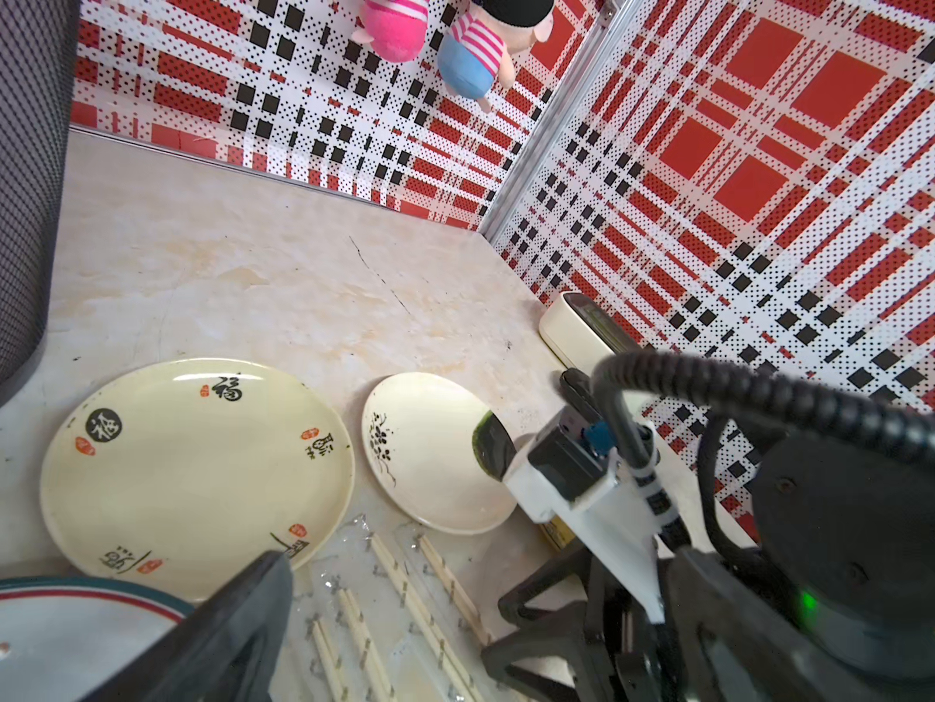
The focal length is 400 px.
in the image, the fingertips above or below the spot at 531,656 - Above.
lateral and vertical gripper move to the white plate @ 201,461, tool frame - 17 cm left and 8 cm down.
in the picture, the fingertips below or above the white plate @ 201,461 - Below.
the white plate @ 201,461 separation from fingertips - 22 cm.
